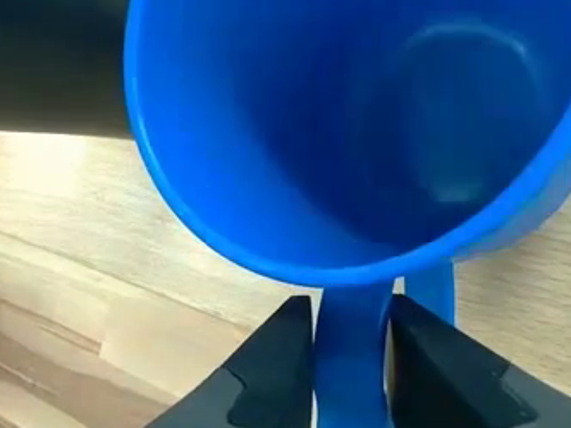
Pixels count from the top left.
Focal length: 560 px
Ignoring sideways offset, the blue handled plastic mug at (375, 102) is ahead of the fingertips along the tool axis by 6.2 cm.
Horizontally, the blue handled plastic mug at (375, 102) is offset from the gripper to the right.
